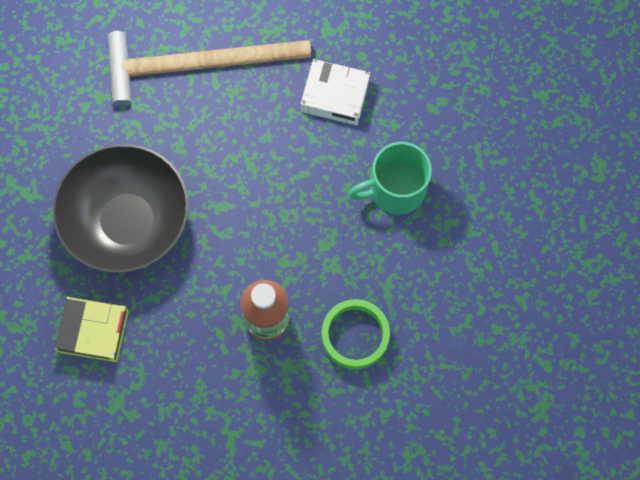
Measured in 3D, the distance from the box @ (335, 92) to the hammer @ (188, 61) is 22cm.
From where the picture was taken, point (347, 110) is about 162cm away.
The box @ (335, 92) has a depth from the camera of 163cm.
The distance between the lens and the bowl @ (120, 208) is 161cm.
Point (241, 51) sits 165cm from the camera.
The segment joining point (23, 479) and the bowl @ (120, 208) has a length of 40cm.
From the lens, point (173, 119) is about 165cm away.
